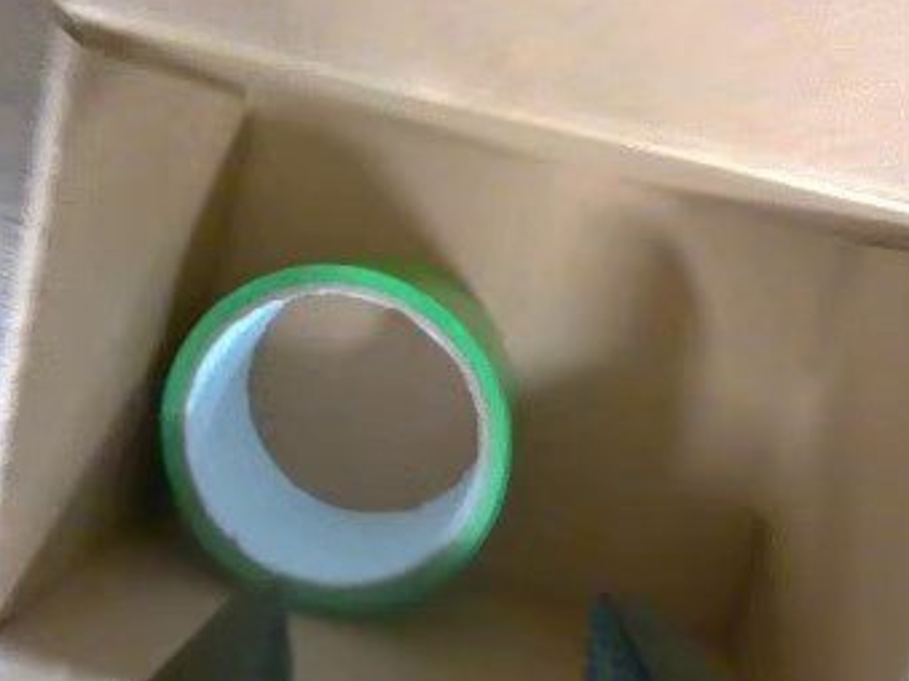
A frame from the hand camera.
* **the green tape roll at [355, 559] side-to-side offset from the fingertips:** Left by 2.4 centimeters.
* **forward distance from the jaw tips along the tool axis to the lid at [837, 9]:** 8.6 centimeters.
* **the green tape roll along-axis distance ahead of gripper:** 11.8 centimeters.
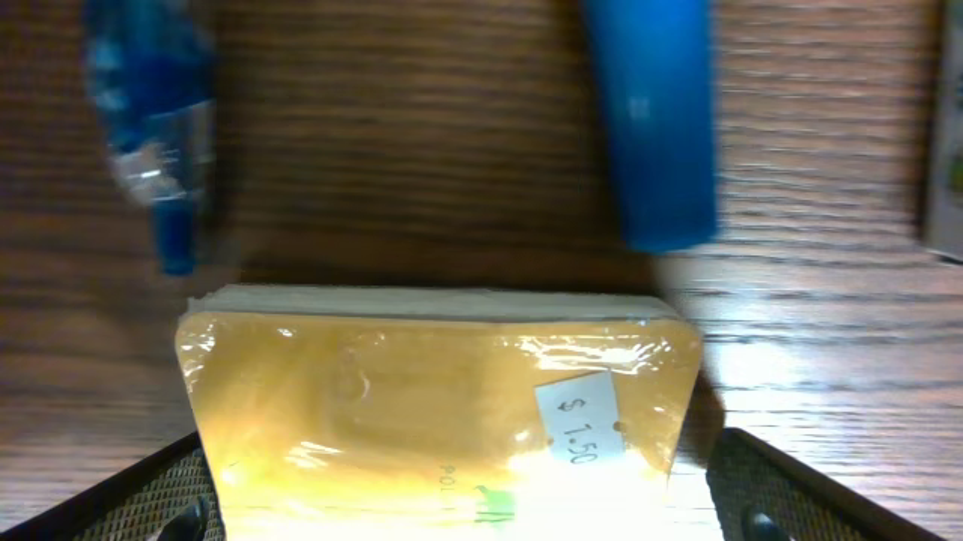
* **the blue cap at [650, 44] side-to-side offset from the fingertips:** Right by 2.2 centimeters.
